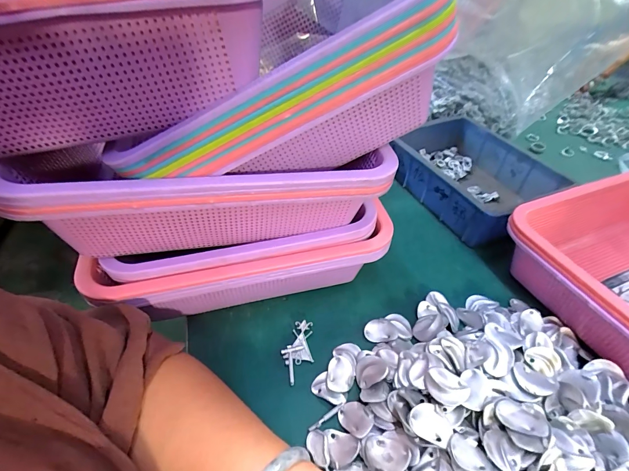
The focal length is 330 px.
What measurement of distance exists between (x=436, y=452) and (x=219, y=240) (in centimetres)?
24.7

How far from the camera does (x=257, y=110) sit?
0.691ft

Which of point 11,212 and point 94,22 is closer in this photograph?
point 94,22

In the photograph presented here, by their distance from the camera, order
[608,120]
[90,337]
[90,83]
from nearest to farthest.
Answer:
[90,83] < [90,337] < [608,120]

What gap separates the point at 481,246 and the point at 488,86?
14.16 inches

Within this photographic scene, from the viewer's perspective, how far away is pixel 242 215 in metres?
0.268

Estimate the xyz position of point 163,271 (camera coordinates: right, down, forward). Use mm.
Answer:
(-131, 31, 284)

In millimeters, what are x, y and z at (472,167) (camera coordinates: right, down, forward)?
(287, -124, 593)

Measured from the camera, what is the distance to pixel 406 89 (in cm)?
24.2

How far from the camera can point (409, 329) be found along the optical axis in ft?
1.178

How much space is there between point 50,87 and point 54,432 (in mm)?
183

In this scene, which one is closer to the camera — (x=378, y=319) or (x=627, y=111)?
(x=378, y=319)

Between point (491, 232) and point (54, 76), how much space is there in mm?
480

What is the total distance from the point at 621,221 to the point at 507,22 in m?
0.425

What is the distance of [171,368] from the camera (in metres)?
0.260

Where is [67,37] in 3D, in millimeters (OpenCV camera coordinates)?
(-120, -95, 158)

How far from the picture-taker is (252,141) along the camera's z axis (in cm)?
22.4

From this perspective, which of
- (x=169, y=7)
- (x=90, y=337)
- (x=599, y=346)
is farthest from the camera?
(x=599, y=346)

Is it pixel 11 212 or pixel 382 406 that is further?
pixel 382 406

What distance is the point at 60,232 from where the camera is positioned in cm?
24.6

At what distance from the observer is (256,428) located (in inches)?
9.32

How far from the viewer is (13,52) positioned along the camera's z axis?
0.521ft

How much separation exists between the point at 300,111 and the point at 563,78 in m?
0.539
